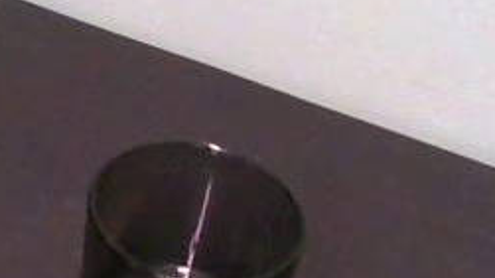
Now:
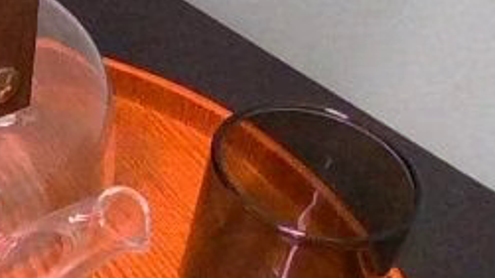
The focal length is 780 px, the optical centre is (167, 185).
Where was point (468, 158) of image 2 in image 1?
out of view
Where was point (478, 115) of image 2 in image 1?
out of view
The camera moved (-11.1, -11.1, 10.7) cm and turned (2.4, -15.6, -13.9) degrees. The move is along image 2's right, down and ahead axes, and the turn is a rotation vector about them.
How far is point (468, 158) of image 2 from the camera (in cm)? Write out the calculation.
Same point in image 1: out of view, so can't triangulate
Depth ≈ 37.3 cm
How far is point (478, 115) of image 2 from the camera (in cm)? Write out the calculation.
Same point in image 1: out of view, so can't triangulate
Depth ≈ 36.2 cm
